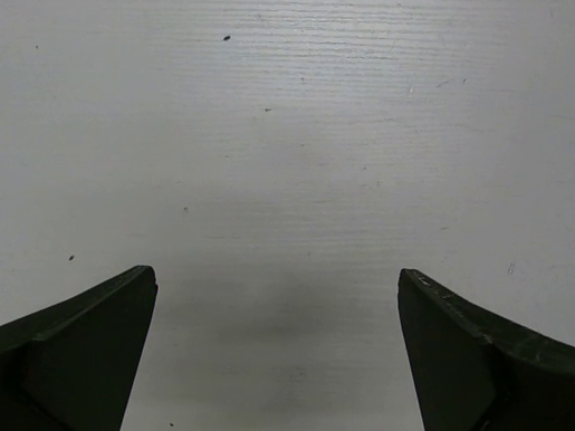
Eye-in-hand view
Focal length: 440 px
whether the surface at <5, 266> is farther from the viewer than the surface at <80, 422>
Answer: yes
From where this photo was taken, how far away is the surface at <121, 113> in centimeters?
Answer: 24.9 cm
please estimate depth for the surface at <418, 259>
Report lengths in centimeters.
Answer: 26.1 cm
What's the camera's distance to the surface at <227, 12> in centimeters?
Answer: 24.1 cm
